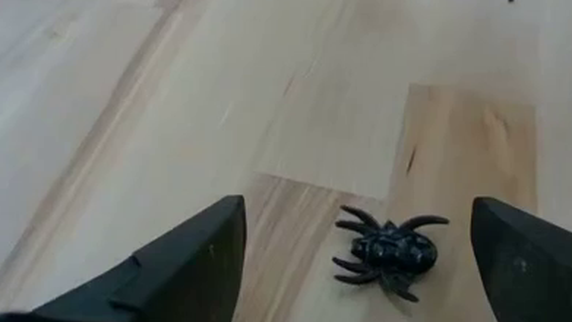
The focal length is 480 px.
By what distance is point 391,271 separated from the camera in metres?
0.13

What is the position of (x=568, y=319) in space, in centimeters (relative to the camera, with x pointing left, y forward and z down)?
(-4.4, 7.1, 2.5)

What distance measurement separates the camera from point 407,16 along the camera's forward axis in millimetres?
182

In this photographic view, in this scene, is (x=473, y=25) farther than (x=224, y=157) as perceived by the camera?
Yes

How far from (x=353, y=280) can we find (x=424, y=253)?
21 millimetres

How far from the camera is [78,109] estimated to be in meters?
0.17

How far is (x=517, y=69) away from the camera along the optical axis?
0.537 feet

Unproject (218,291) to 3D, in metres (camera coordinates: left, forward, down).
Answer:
(0.012, 0.088, 0.023)

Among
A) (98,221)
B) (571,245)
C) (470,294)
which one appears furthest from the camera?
(98,221)

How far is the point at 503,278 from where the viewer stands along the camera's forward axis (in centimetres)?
9.0

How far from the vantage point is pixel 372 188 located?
0.14 metres

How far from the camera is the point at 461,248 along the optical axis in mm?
130

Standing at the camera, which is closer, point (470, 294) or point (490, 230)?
point (490, 230)

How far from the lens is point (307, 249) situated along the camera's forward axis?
134 mm

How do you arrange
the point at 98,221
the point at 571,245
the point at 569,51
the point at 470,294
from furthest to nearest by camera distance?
the point at 569,51, the point at 98,221, the point at 470,294, the point at 571,245

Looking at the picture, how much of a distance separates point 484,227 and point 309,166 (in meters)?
0.06

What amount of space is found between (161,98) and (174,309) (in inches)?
4.38

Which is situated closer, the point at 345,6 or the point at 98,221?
the point at 98,221

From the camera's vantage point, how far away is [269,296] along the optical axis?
128mm

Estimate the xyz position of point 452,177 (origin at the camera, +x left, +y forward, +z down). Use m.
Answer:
(-0.051, 0.142, 0.005)

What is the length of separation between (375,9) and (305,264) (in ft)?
0.36

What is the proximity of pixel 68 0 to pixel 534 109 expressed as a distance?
189 mm

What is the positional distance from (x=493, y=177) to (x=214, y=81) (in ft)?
0.33
